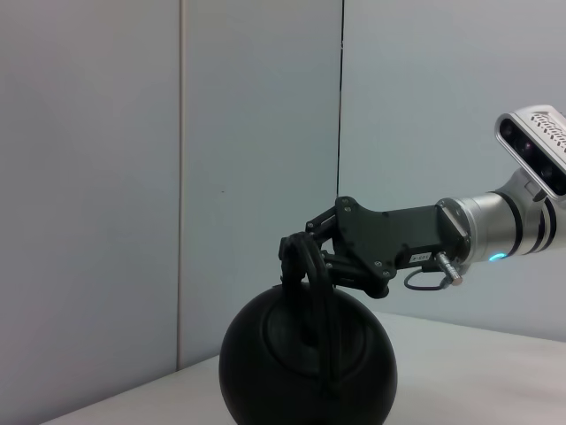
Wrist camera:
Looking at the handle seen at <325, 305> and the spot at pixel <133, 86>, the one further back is the spot at pixel <133, 86>.
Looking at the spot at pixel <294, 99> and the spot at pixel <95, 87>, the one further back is the spot at pixel <294, 99>.
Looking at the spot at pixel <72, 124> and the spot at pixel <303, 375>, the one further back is the spot at pixel <72, 124>.
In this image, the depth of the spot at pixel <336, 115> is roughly 93.9 centimeters.
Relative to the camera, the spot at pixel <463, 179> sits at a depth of 84.3 centimeters.
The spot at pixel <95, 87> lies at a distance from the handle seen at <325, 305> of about 32.2 centimeters.
